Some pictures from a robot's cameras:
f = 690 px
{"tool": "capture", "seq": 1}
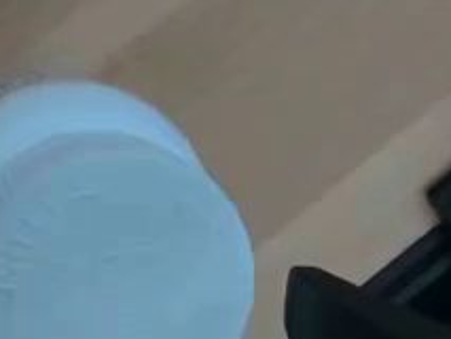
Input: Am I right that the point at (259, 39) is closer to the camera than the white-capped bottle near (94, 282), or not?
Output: no
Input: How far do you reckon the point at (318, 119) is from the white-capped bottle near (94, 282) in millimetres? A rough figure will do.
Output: 176
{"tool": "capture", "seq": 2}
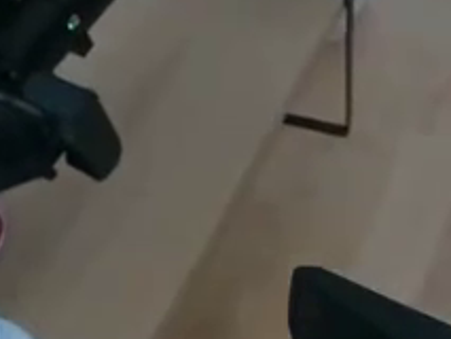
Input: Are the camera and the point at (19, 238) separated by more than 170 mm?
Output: yes
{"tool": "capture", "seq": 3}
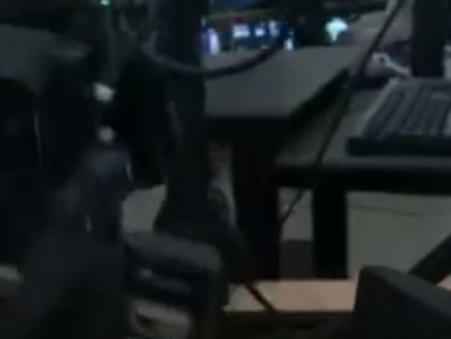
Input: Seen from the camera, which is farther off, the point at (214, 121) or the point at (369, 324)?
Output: point at (214, 121)
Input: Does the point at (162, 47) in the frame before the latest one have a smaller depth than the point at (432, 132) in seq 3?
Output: yes
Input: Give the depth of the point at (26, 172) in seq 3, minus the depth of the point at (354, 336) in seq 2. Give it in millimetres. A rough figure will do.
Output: 150
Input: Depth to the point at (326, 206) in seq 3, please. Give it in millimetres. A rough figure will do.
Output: 1692
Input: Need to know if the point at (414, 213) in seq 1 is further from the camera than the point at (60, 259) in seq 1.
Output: yes
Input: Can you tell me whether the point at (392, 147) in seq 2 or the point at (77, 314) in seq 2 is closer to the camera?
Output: point at (77, 314) in seq 2
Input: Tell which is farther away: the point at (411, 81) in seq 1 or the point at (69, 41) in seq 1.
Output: point at (411, 81) in seq 1
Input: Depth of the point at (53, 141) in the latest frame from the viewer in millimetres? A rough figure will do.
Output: 240
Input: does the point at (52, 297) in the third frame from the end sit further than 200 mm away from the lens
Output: no
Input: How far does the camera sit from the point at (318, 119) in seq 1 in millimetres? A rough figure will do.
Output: 271
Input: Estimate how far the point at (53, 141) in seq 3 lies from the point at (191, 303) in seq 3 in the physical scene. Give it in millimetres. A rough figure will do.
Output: 75
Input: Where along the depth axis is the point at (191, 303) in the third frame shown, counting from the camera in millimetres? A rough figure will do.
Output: 240
